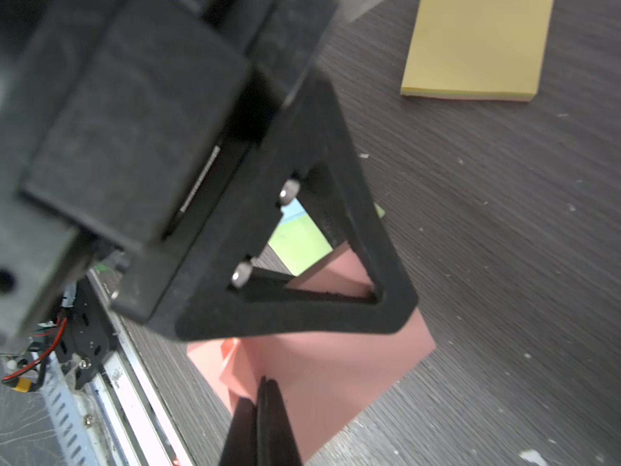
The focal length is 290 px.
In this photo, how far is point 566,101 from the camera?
0.20 meters

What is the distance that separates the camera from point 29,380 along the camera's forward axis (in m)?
0.23

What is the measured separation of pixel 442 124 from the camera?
0.21 m

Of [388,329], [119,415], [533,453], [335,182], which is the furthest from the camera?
[119,415]

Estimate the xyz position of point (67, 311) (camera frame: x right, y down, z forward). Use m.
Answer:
(-0.255, 0.077, 0.262)

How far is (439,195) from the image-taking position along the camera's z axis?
0.683 ft

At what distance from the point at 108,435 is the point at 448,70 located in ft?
1.28

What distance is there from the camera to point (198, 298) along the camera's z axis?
0.193ft

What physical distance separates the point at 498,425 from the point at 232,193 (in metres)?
0.20

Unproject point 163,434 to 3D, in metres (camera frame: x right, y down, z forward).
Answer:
(-0.127, 0.163, 0.230)

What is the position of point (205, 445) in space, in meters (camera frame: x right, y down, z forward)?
(-0.085, 0.160, 0.220)

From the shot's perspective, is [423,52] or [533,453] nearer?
[533,453]

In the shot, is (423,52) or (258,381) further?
(423,52)

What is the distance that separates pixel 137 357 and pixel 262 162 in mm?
272

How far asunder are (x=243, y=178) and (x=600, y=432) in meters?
0.22

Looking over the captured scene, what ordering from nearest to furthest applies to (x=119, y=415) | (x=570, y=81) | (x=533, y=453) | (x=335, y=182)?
(x=335, y=182)
(x=533, y=453)
(x=570, y=81)
(x=119, y=415)

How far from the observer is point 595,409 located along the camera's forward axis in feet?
0.58

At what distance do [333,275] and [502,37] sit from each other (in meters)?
0.20

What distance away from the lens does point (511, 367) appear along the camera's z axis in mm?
186

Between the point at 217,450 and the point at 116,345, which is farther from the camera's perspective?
the point at 116,345

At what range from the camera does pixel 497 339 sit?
0.620 ft

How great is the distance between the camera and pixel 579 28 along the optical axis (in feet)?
0.67

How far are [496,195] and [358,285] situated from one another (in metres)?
0.15
